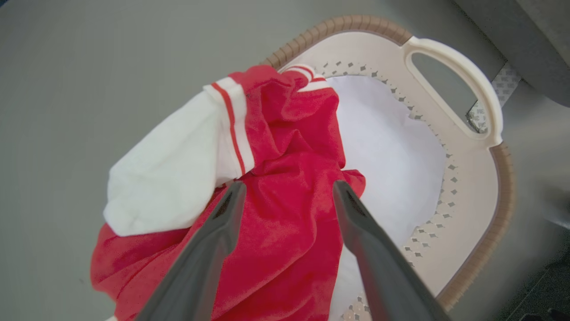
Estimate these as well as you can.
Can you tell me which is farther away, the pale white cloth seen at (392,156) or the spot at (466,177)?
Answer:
The pale white cloth seen at (392,156)
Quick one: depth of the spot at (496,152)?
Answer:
Roughly 177 mm
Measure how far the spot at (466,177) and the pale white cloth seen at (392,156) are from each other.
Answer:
Roughly 73 mm
